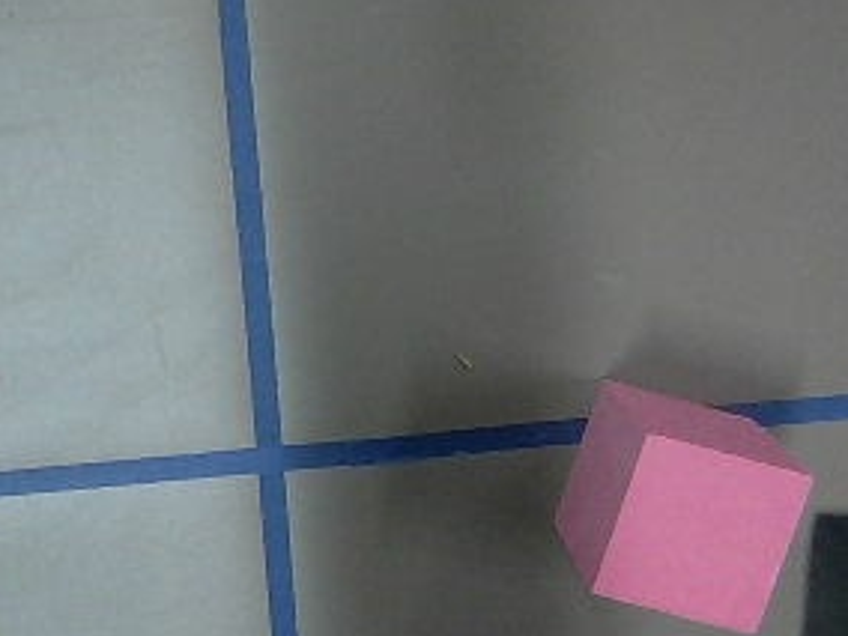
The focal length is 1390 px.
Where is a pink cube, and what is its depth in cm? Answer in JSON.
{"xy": [682, 509], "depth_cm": 46.7}
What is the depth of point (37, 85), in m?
0.500
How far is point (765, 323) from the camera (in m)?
0.512
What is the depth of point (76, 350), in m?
0.515
